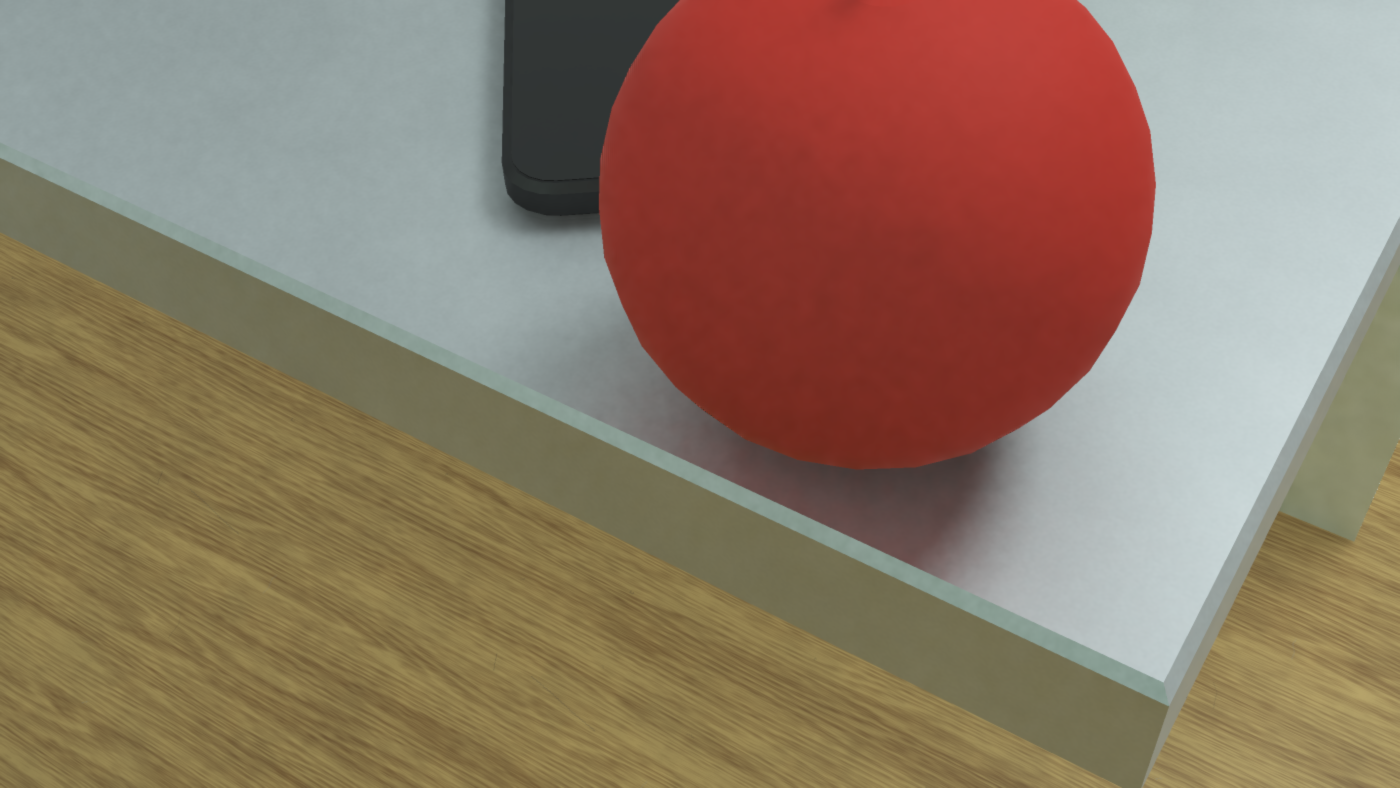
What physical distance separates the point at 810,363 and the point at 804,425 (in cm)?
1.3

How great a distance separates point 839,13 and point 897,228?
3.1 cm

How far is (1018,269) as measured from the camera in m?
0.210

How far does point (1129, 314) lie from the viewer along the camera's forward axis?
28.1 centimetres

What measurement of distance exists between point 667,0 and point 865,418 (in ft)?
0.476

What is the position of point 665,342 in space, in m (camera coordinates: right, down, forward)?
(-0.005, -0.007, 0.231)

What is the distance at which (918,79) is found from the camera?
208 millimetres

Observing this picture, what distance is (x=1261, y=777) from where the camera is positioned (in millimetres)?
1243

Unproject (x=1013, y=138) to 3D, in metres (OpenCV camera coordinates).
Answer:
(0.040, -0.033, 0.208)

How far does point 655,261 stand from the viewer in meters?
0.223

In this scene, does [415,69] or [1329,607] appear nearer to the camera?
[415,69]

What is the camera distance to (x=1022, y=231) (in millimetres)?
209

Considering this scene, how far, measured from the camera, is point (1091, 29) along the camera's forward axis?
22.6cm

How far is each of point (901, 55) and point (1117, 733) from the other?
4.20 inches

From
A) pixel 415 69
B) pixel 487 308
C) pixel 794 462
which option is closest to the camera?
pixel 794 462

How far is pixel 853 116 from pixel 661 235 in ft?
0.103

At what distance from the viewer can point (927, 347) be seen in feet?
0.698

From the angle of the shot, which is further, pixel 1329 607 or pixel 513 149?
pixel 1329 607

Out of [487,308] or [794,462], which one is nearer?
[794,462]

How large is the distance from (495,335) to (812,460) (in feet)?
0.230

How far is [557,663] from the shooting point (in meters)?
1.332

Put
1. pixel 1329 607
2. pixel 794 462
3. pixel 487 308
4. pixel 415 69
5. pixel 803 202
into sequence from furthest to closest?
1. pixel 1329 607
2. pixel 415 69
3. pixel 487 308
4. pixel 794 462
5. pixel 803 202

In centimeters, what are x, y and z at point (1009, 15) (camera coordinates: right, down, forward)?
(4.1, -5.0, 21.6)
